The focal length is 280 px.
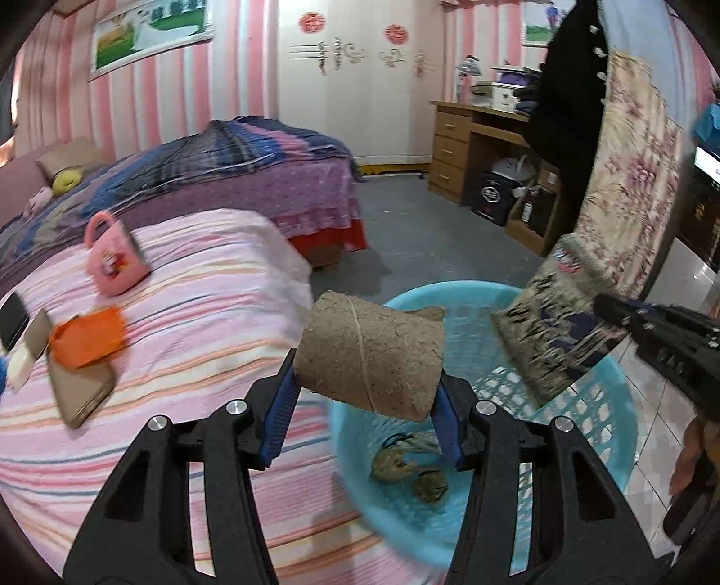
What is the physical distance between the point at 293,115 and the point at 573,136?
6.202 ft

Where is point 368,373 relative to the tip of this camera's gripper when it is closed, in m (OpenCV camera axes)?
(0.003, -0.004, -0.037)

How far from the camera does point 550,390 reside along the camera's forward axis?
0.480 ft

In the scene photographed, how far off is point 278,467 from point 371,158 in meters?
2.52

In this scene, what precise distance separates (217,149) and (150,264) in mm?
747

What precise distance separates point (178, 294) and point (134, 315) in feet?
0.18

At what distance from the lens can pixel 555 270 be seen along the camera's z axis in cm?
18.0

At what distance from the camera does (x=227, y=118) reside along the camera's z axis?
80.91 inches

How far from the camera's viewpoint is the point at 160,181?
65.5 cm

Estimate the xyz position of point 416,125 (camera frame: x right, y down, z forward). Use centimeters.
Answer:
(52.9, -151.2, 226.5)

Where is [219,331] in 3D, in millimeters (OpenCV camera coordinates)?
(-112, 36, 202)

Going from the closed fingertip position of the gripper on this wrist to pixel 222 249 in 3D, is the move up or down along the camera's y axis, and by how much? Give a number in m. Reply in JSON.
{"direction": "up", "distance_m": 0.078}

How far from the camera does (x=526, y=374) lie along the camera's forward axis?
16.1 cm

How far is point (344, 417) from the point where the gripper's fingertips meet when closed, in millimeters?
43

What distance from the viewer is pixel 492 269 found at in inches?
47.35

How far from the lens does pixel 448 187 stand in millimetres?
1890

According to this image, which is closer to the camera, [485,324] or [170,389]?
[170,389]

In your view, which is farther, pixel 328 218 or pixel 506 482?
pixel 328 218

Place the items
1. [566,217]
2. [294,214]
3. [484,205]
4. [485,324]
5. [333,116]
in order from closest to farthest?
[485,324]
[294,214]
[566,217]
[484,205]
[333,116]

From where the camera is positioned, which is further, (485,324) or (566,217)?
(566,217)

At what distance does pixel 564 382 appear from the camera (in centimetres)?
14.3

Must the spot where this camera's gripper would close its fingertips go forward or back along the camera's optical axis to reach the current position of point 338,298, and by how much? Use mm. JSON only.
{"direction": "back", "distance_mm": 20}

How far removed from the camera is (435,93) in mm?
2133

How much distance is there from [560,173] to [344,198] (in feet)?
3.33

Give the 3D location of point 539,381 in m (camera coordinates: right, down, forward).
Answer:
(0.123, 0.065, 0.154)

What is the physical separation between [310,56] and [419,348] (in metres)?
2.35

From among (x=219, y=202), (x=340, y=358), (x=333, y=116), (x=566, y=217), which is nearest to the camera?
(x=340, y=358)
